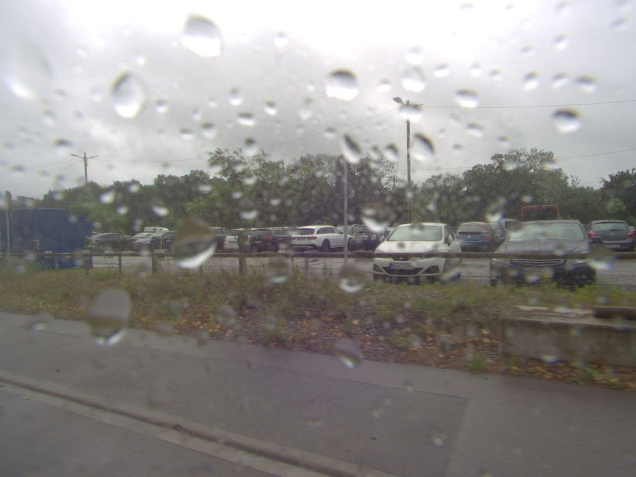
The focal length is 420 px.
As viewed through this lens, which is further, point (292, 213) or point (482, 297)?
point (292, 213)

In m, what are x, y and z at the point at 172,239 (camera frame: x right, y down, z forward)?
(-9.50, 0.04, 27.50)

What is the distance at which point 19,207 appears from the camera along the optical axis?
1602 cm

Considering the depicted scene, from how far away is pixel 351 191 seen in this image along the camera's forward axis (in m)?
8.26

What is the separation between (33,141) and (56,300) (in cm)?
724

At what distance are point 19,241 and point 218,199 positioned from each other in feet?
38.6

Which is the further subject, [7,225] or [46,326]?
[7,225]

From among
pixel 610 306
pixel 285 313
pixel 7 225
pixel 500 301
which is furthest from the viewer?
pixel 7 225

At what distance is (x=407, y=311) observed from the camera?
5.95 m

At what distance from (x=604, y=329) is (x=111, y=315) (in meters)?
6.96

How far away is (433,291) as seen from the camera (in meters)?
6.61

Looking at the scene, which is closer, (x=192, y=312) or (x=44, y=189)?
(x=192, y=312)

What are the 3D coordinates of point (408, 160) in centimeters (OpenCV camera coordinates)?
(532, -439, 2475)

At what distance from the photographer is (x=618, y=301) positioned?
513cm

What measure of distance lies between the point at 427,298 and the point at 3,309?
830cm

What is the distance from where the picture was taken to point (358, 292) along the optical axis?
6.89 meters

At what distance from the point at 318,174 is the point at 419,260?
9.36ft

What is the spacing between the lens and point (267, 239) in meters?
23.5

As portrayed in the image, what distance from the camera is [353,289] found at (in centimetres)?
707

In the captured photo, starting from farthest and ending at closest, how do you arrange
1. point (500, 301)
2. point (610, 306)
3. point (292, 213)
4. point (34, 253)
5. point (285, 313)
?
point (34, 253) > point (292, 213) > point (285, 313) > point (500, 301) > point (610, 306)

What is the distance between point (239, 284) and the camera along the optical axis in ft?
25.8

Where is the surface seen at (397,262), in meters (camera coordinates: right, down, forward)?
(1.70, 0.50, 8.99)

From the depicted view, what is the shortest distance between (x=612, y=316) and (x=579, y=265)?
3.10 m
